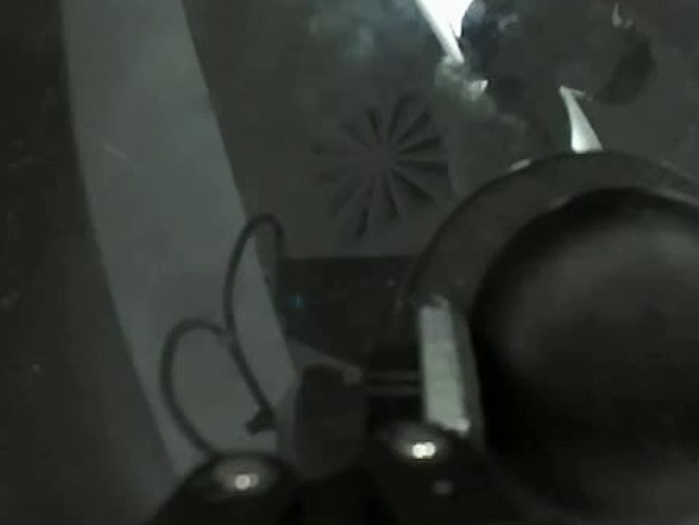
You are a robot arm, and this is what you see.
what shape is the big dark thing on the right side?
it's round, with a curved rim around it.

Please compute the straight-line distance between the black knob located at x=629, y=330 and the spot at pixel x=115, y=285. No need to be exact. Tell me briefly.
~10 centimeters

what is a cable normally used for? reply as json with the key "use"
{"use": "carrying power or data between devices"}

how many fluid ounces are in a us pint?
there are 16 us fluid ounces in a us pint.

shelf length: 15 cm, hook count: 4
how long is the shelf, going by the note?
15 cm

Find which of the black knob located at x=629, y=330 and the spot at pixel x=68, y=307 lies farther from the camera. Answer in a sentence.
The more distant is the spot at pixel x=68, y=307.

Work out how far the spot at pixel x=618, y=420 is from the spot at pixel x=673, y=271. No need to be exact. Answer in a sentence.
They're about 2 centimeters apart.

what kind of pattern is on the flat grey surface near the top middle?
it has a starburst of dark wedges spreading out from a center point.

